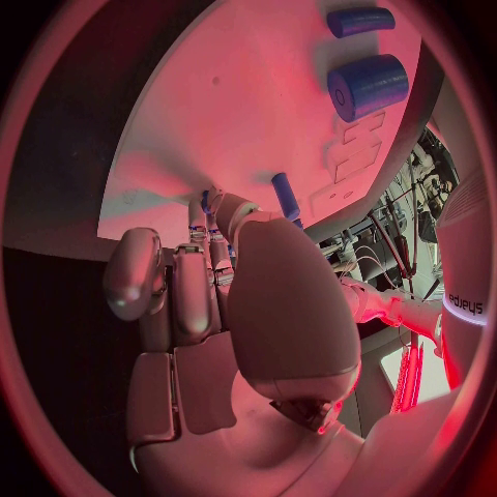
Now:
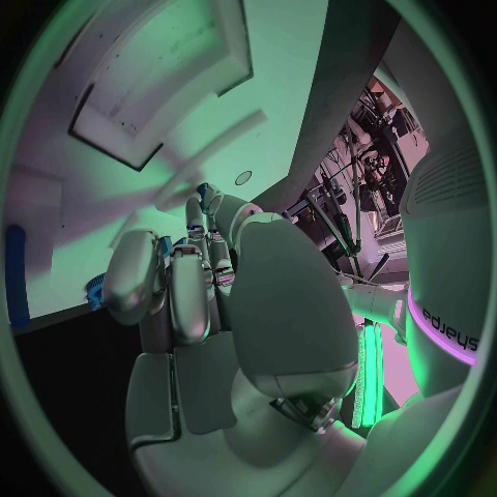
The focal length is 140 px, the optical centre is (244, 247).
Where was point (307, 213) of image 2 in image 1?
[367, 234]
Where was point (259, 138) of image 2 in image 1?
[362, 177]
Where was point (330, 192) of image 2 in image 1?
[393, 214]
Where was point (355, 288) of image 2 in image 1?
[406, 302]
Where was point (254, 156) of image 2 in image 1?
[356, 185]
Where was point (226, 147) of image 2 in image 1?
[350, 180]
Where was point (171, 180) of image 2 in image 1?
[324, 189]
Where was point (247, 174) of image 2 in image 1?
[350, 193]
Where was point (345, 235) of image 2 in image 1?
[403, 257]
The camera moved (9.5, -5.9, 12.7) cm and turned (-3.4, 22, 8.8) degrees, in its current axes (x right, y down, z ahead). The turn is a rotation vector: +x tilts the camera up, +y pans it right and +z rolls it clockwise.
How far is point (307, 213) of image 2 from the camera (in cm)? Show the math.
Same point in image 1: (367, 234)
Lens distortion: too large to triangulate
Depth ≈ 156.4 cm
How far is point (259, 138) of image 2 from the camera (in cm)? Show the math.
Same point in image 1: (362, 177)
Lens distortion: too large to triangulate
Depth ≈ 11.0 cm
